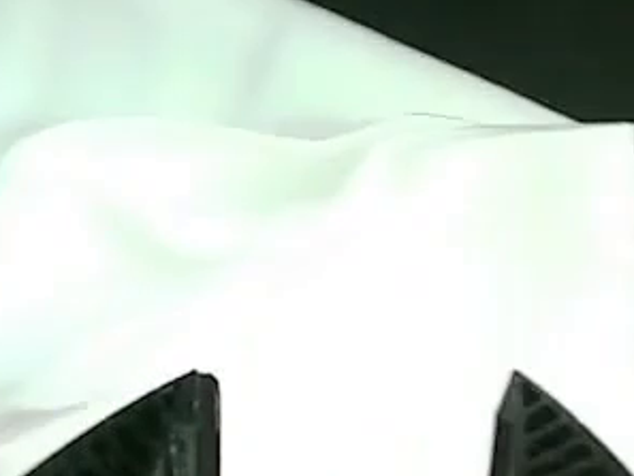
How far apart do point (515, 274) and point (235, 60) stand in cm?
6.9

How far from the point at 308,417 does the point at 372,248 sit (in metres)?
0.037

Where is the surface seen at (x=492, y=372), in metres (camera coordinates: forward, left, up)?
(0.195, -0.035, -0.027)

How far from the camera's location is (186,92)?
0.183m

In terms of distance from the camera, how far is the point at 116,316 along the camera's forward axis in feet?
0.597

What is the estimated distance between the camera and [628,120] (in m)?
0.195

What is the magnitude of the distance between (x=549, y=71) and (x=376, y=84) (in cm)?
3.4

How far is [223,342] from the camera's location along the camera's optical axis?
0.188 metres

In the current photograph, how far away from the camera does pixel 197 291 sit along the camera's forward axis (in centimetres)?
18.5

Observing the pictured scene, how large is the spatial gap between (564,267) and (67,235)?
0.096 meters

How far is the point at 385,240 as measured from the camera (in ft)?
0.615

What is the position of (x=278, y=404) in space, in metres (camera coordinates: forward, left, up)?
(0.192, 0.008, -0.033)

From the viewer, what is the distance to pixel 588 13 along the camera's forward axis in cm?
19.2

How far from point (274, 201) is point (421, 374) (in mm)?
46

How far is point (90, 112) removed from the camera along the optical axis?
181 millimetres

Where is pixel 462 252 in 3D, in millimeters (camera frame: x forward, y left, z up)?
(189, -28, -3)

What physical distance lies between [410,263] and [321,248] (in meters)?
0.018

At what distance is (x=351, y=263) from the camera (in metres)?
0.188
